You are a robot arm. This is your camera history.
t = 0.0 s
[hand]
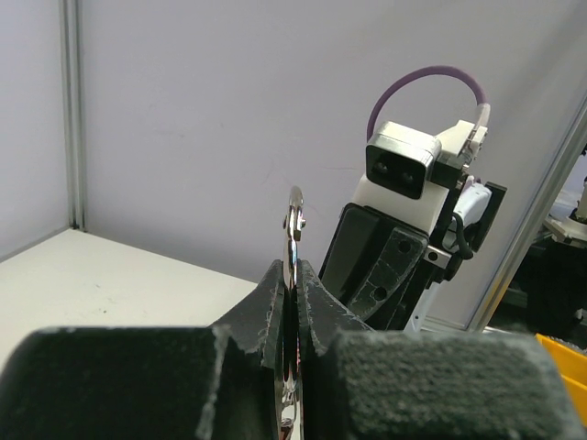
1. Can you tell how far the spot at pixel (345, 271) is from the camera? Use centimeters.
23.6
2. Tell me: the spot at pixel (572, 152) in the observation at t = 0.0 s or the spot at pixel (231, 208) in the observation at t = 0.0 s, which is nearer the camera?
spot at pixel (572, 152) in the observation at t = 0.0 s
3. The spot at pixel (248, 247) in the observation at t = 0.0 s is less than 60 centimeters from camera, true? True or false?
false
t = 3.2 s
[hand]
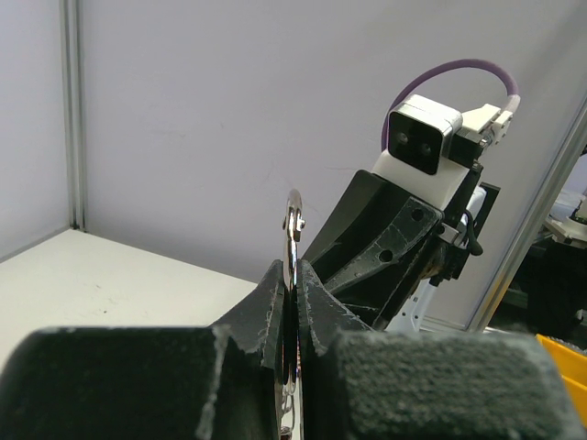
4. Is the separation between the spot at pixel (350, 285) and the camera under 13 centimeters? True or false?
false
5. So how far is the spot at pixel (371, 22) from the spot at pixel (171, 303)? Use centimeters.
64.6
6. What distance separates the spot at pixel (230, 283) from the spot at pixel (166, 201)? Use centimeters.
25.3
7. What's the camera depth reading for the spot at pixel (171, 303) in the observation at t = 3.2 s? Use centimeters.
71.0
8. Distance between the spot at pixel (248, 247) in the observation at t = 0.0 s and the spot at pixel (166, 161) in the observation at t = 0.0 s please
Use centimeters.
27.4
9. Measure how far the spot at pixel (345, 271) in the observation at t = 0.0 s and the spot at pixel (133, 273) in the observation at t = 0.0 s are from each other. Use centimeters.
65.9
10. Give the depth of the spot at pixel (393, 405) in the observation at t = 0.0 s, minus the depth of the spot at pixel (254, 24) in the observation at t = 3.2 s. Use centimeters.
-64.3
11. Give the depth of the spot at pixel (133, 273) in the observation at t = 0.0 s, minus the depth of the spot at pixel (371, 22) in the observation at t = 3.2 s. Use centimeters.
13.7
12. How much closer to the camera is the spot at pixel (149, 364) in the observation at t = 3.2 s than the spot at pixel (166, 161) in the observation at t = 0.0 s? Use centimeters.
79.1
